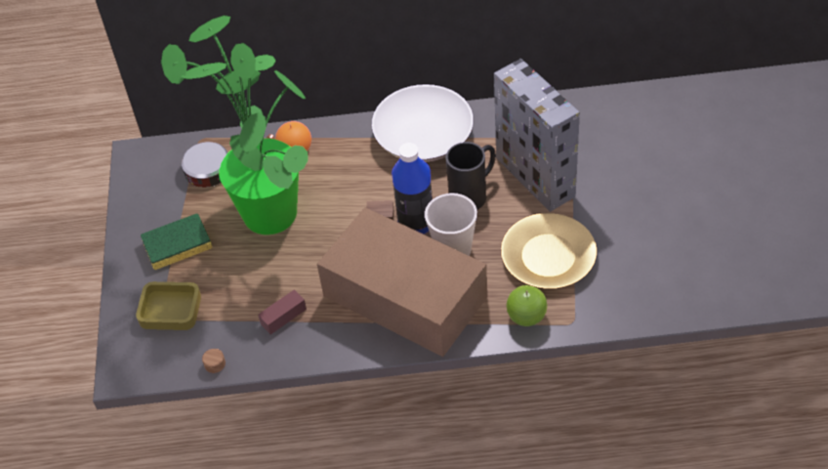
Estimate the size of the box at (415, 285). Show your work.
Real size: about 25.3 cm
Edges: (333, 244), (473, 315)
Apparent size = sqrt((473 - 333)^2 + (315 - 244)^2) = 157 px
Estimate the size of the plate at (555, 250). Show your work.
Real size: about 15.5 cm
Edges: (502, 250), (596, 250)
Apparent size = 596 - 502 = 94 px
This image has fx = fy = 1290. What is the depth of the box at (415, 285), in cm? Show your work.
Distance = focal length * real size / apparent size = 1290 * 25.3 / 157 = 207.9 cm
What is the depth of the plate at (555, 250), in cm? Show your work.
Distance = focal length * real size / apparent size = 1290 * 15.5 / 94 = 212.7 cm
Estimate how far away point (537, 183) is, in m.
2.197
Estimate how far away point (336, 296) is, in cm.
210.6
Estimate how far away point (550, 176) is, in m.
2.141
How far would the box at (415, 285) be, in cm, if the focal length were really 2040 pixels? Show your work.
Distance = focal length * real size / apparent size = 2040 * 25.3 / 157 = 328.7 cm
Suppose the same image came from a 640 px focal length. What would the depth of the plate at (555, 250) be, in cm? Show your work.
Distance = focal length * real size / apparent size = 640 * 15.5 / 94 = 105.5 cm
